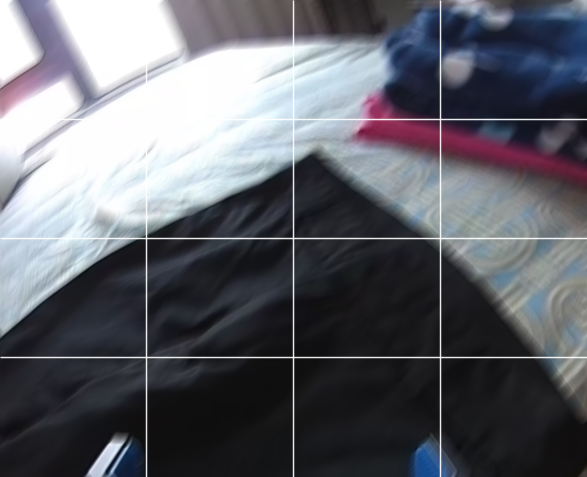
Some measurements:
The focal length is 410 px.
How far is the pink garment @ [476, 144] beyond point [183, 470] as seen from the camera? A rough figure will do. 165 mm
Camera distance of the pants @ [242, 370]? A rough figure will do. 205 mm
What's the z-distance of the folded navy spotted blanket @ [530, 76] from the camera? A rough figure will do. 271 mm
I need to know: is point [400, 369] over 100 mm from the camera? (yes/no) yes
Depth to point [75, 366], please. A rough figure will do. 280 mm
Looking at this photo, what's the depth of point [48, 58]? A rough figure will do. 1983 mm
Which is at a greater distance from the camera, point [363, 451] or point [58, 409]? point [58, 409]
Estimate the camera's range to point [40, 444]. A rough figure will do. 202 mm
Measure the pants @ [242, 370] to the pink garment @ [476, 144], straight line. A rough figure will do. 283 mm
